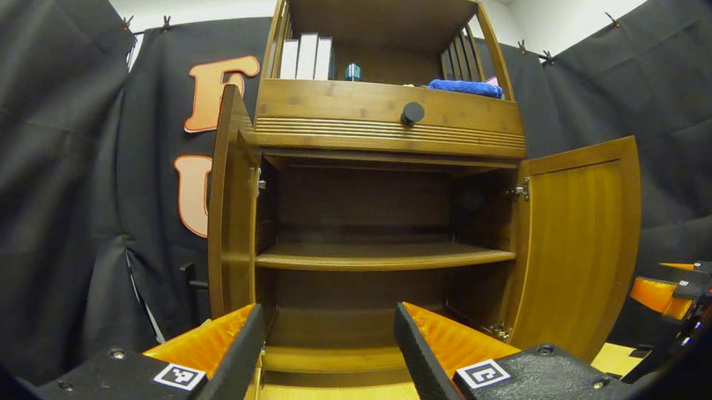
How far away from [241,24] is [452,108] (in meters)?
0.999

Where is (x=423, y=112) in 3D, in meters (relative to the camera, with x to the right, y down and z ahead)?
(0.125, -0.177, 0.478)

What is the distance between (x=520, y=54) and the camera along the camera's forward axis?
1081mm

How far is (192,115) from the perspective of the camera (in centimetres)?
84.6

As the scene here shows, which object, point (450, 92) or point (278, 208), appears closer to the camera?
point (450, 92)

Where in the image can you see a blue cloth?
(464, 88)

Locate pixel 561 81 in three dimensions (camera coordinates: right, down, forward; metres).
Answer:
(1.136, -0.667, 1.088)

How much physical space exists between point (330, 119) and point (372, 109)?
3.27 inches

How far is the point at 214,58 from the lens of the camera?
86.9 centimetres

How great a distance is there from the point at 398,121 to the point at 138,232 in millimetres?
959

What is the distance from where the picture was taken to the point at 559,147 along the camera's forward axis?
109.4 cm

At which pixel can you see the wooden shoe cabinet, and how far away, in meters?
(385, 130), 0.503 meters

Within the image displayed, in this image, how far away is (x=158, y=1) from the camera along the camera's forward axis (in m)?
1.020

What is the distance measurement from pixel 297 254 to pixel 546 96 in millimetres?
1389

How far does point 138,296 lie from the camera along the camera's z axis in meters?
0.762

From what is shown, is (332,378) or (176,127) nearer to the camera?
(332,378)

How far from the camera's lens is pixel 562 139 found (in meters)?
1.094

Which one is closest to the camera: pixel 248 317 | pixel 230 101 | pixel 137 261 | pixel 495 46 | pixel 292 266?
pixel 248 317

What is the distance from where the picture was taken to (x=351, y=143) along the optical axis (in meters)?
0.490
